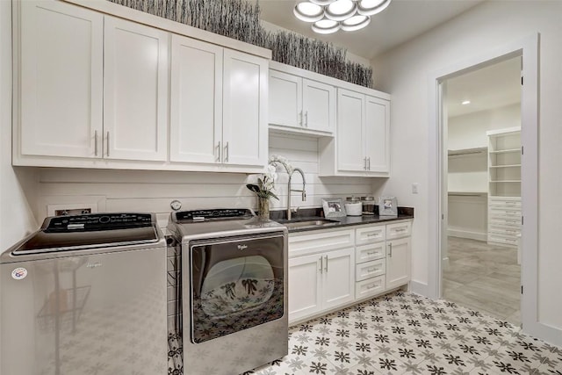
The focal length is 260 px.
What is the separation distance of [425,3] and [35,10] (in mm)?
2974

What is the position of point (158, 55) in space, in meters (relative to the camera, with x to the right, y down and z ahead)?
(-0.83, -0.89, 1.75)

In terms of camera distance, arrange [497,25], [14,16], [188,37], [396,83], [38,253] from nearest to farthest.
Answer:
[38,253] → [14,16] → [188,37] → [497,25] → [396,83]

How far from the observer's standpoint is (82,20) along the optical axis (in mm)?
1529

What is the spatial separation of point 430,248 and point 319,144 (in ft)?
5.41

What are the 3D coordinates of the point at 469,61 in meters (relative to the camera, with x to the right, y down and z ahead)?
(1.81, -1.20, 2.49)

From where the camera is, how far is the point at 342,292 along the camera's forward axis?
239cm

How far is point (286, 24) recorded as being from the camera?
2707 millimetres

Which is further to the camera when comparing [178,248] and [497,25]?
[497,25]

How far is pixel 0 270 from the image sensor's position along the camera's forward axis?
3.50 ft

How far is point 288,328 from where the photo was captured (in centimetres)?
199

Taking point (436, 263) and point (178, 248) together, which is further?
point (436, 263)

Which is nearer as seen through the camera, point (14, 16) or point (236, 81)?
point (14, 16)

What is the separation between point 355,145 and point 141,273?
241 centimetres

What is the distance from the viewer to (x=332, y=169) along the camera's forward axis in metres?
2.80

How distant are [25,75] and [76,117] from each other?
28 centimetres

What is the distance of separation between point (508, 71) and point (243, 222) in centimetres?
444

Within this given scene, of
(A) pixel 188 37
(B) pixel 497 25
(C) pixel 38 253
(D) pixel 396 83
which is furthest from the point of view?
(D) pixel 396 83

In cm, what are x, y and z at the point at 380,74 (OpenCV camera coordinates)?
(130, -148, 339)

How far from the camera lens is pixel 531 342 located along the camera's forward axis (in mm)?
1979

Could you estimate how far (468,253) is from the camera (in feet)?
15.4

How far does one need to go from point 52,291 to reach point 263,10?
2.69 meters

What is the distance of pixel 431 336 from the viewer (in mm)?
2055
